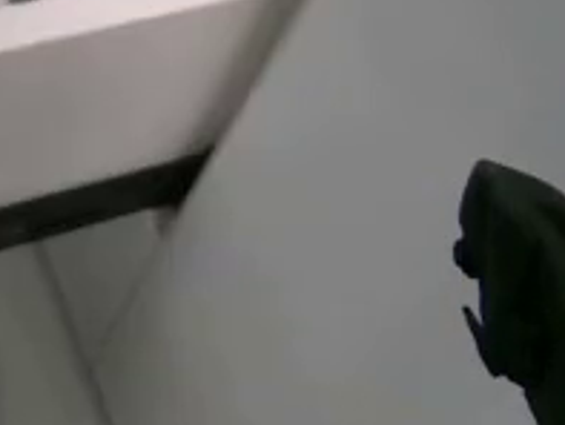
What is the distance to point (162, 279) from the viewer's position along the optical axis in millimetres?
505

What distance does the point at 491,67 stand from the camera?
0.266 m

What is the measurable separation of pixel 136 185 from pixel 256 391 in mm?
113

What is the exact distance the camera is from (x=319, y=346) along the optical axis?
38.3cm

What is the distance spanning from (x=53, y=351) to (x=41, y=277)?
0.061 m

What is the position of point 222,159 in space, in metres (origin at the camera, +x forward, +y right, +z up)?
(0.408, -0.027, 0.023)

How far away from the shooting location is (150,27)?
1.107 ft

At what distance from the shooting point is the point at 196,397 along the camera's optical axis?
1.666ft

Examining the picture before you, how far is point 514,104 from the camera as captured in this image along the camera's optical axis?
0.864 feet

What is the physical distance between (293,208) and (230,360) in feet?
0.383

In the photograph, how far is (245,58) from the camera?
0.386 m

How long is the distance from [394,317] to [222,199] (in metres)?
0.113

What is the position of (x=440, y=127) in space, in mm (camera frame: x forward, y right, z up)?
(289, 43, 24)

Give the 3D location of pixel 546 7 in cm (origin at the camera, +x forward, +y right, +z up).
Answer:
(24.5, 6.0, 4.9)

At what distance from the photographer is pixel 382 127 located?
0.312 m

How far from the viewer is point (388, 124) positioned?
0.309 m
